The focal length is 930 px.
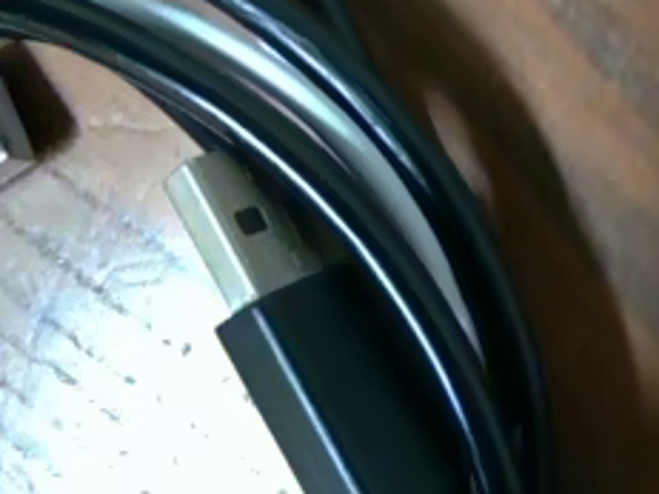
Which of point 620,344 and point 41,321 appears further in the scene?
point 41,321

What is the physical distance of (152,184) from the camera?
0.102m

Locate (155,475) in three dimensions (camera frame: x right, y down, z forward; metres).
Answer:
(-0.019, 0.026, 0.108)

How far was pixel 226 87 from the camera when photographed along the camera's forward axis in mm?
91

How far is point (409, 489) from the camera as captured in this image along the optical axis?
8.5 centimetres

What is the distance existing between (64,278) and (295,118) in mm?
34

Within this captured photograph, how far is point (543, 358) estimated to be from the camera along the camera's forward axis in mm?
91

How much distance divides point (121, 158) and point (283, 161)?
0.023 m

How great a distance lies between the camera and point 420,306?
86 millimetres

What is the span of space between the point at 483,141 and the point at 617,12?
17 mm

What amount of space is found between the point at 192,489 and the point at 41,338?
0.079 feet

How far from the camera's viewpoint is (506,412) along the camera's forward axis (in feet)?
0.290

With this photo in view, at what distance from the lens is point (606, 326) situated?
0.089 metres

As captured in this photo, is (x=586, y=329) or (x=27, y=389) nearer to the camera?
(x=586, y=329)

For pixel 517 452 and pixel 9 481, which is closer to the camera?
pixel 517 452

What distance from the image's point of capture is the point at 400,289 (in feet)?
0.282

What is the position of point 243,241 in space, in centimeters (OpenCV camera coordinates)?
(-0.8, 0.0, 9.0)

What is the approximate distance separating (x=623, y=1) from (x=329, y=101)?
0.095 feet

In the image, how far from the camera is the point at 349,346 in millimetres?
88

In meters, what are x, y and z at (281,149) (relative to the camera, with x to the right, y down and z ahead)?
(-0.004, -0.009, 0.089)
